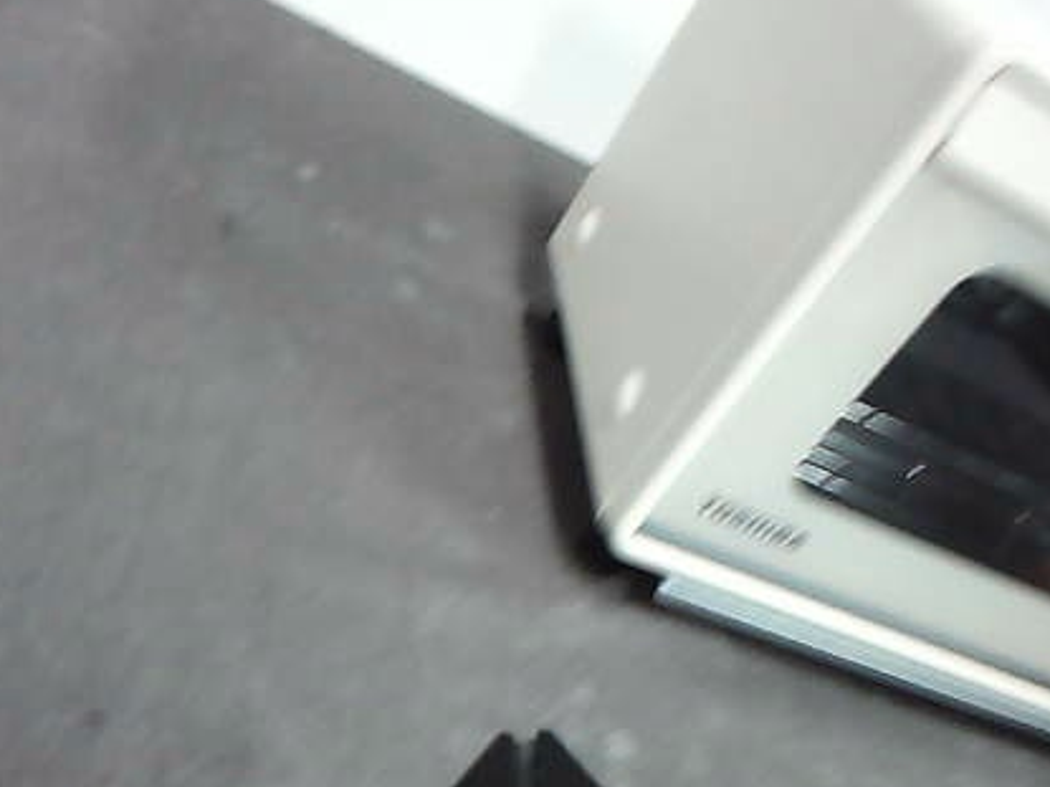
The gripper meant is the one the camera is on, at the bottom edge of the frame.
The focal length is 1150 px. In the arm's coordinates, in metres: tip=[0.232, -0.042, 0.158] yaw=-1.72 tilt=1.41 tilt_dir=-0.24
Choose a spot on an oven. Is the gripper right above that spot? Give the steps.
Oven: at (889, 388)
Spot straight below the gripper: below the picture
Gap right in the picture ~ 0.124 m
Gap up in the picture ~ 0.218 m
Picture right, in the arm's axes = (cos(yaw), sin(yaw)) = (cos(-1.72), sin(-1.72)) = (-0.149, -0.989)
Picture up, in the arm's axes = (-sin(yaw), cos(yaw)) = (0.989, -0.149)
Move = gap right * picture right + gap up * picture up = 0.124 * (-0.149, -0.989) + 0.218 * (0.989, -0.149) = (0.197, -0.155) m
Target = tip + move = (0.232, -0.042) + (0.197, -0.155) = (0.429, -0.197) m
Distance to move = sqrt(0.197**2 + (-0.155)**2) = 0.251 m
Lined up (within 0.02 m)? 0.251 >= 0.02, so no
